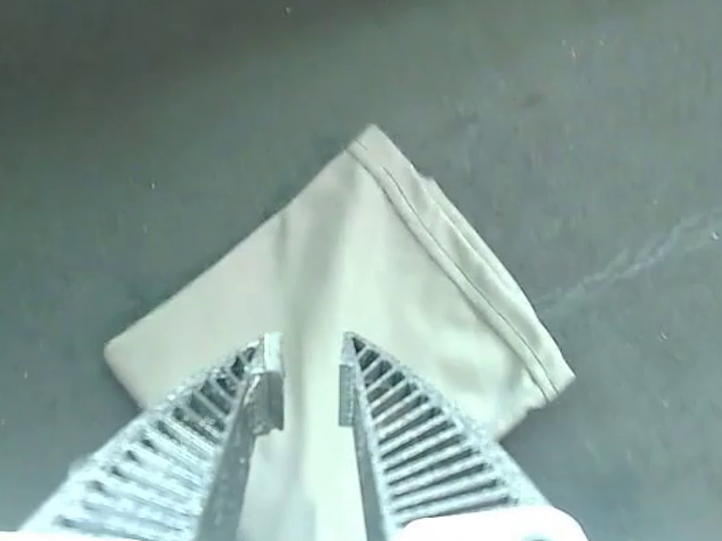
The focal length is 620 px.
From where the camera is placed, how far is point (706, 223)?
354 mm

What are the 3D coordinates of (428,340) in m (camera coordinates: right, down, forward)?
(0.033, 0.035, 0.307)

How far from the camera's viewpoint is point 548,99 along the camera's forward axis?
355 mm

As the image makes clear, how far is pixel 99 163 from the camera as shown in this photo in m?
0.32

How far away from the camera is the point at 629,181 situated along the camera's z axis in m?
0.36

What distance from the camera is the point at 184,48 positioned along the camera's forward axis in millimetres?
335

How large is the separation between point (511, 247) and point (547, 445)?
0.351 ft

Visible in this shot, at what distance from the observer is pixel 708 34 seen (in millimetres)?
361

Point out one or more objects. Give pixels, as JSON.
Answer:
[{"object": "pale folded square", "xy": [373, 277]}]

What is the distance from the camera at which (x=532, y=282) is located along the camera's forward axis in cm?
34.3

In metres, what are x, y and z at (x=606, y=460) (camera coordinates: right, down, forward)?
(0.121, 0.094, 0.309)

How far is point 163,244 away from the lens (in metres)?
0.32

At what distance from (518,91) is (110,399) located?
0.27 meters

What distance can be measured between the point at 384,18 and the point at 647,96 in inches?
6.11

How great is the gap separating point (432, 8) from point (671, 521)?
29.3 cm
